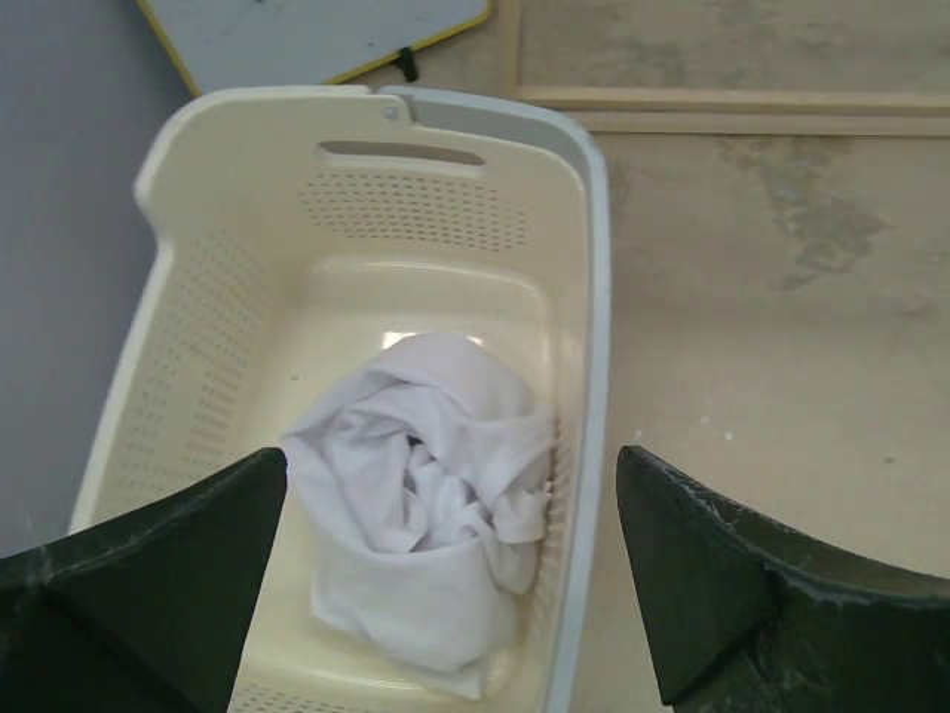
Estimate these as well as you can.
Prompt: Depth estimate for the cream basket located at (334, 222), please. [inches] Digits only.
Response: 18.2

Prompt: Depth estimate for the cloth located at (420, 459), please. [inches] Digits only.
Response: 16.1

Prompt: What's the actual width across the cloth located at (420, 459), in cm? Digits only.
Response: 20.8

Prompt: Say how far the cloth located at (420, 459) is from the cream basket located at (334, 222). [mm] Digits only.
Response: 203

